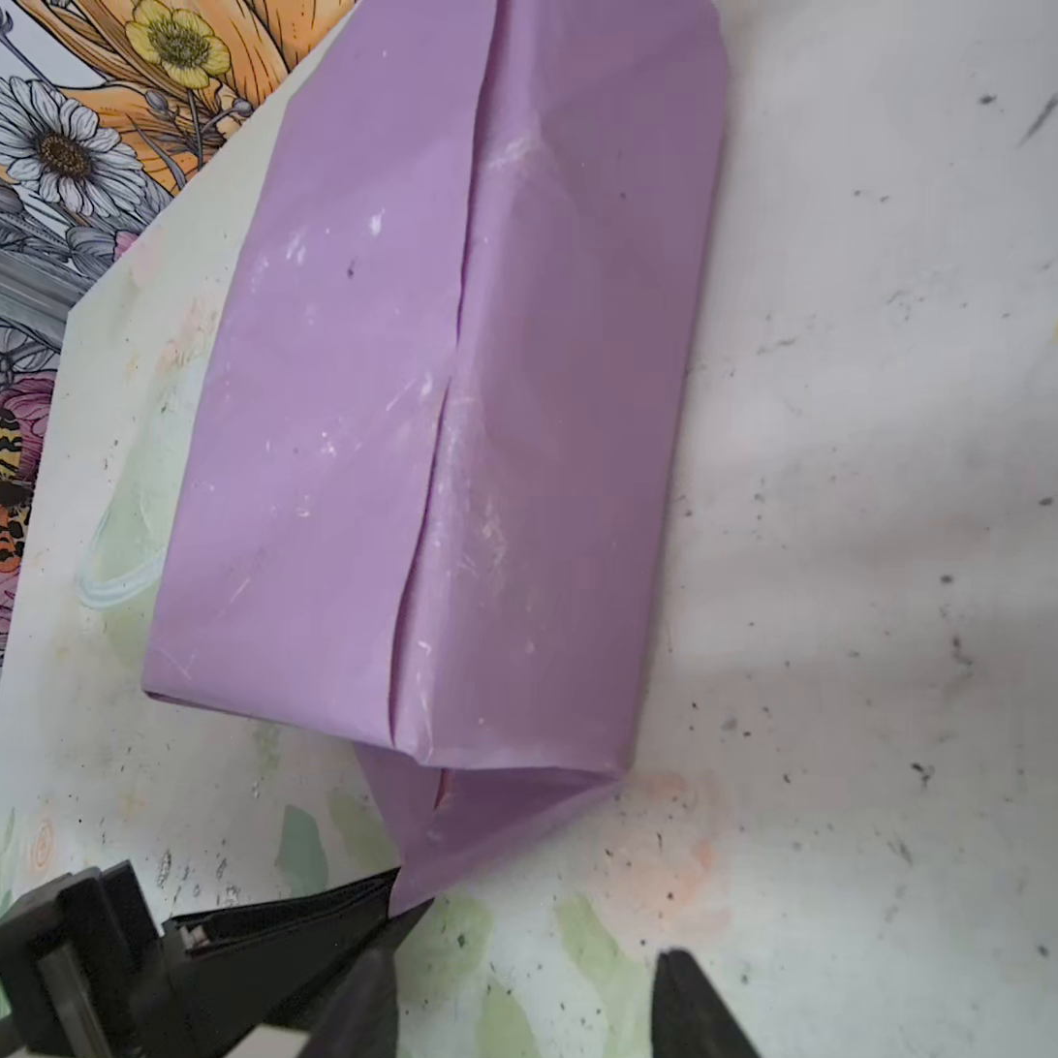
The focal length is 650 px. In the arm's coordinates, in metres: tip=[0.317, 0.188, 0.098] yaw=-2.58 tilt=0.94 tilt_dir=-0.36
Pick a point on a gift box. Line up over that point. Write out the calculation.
Gift box: at (408, 587)
Spot straight below the gripper: (744, 903)
Gap right in the picture ≈ -0.032 m
Gap up in the picture ≈ 0.063 m
Picture right, in the arm's axes = (cos(yaw), sin(yaw)) = (cos(-2.58), sin(-2.58)) = (-0.846, -0.533)
Picture up, in the arm's axes = (-sin(yaw), cos(yaw)) = (0.533, -0.846)
Move = gap right · picture right + gap up · picture up = -0.032 · (-0.846, -0.533) + 0.063 · (0.533, -0.846) = (0.061, -0.036) m
Target = tip + move = (0.317, 0.188) + (0.061, -0.036) = (0.378, 0.152) m
Distance to move = √(0.061² + (-0.036)²) = 0.071 m
Lined up already (within 0.02 m)? 0.071 ≥ 0.02, so no
